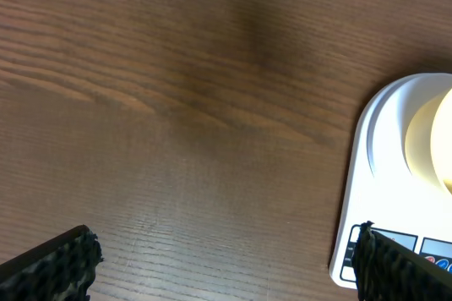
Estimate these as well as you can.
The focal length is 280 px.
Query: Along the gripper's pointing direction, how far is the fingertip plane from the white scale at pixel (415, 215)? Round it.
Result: 13 centimeters more.
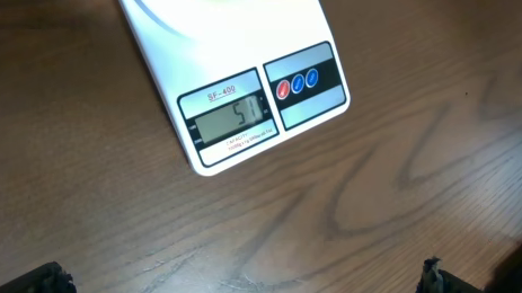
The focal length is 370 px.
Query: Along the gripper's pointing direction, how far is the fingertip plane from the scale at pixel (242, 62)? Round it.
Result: 21 centimeters more.
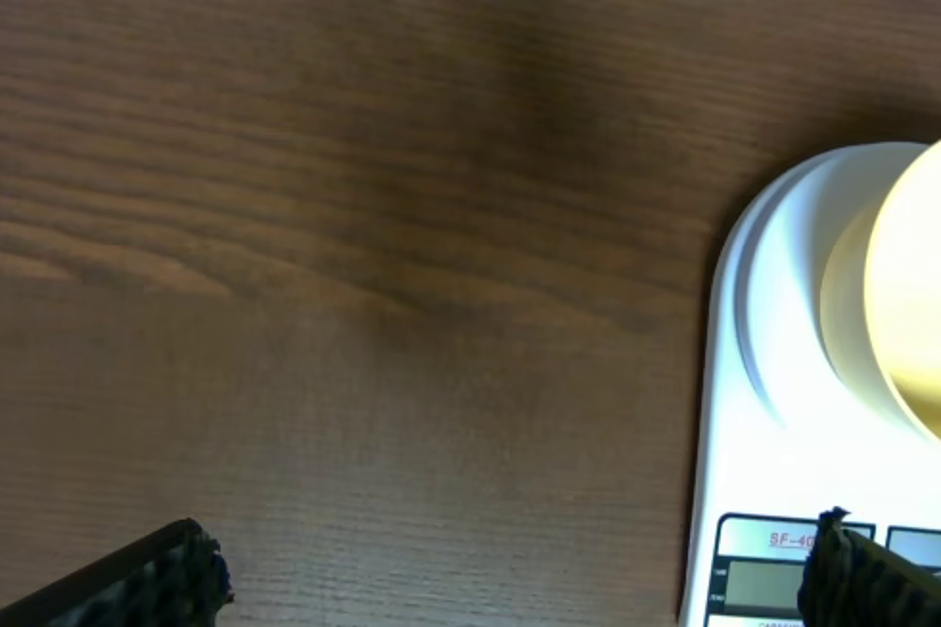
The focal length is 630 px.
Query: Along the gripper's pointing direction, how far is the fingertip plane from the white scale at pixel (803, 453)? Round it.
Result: 13 centimeters more.
